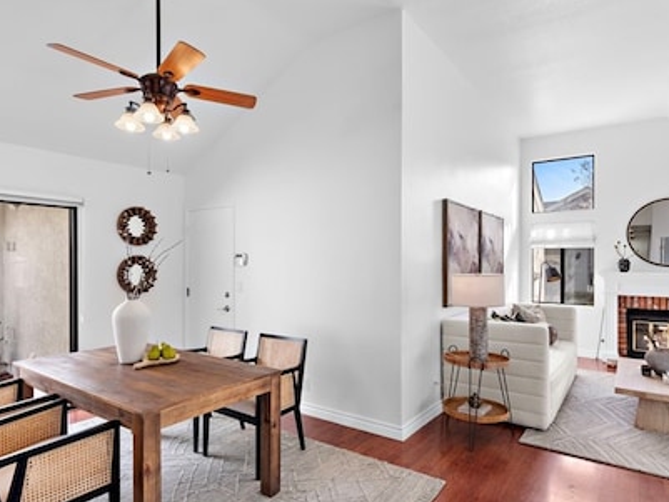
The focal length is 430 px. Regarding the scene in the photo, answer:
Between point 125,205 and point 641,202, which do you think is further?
point 641,202

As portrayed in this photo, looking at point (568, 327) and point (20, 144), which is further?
point (568, 327)

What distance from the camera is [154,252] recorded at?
4.72 meters

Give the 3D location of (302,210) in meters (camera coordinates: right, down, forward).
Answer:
(-0.30, -0.35, 3.85)

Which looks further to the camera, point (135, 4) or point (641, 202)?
point (641, 202)

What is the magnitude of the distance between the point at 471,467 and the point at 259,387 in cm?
154

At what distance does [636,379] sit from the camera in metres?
3.64

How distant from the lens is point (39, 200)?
3783 millimetres

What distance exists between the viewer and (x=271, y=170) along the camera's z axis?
13.5 ft

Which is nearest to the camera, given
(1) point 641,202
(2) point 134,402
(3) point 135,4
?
(2) point 134,402

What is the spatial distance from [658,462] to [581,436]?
49 cm

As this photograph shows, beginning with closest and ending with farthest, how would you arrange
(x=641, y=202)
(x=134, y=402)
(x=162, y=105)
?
(x=134, y=402)
(x=162, y=105)
(x=641, y=202)

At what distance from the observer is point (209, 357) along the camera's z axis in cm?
290

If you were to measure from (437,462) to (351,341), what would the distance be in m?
1.09

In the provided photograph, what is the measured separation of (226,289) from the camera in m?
4.48

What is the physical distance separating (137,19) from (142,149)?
1.52m

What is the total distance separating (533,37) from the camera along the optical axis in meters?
3.71

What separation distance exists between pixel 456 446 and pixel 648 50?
12.3 ft

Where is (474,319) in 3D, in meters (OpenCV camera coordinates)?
(1.07, 0.53, 3.36)

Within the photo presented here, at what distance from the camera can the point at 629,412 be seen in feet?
12.6

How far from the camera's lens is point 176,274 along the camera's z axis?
4912 millimetres

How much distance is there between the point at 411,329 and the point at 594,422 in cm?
174

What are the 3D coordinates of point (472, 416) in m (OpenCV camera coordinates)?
(1.02, 1.23, 3.21)
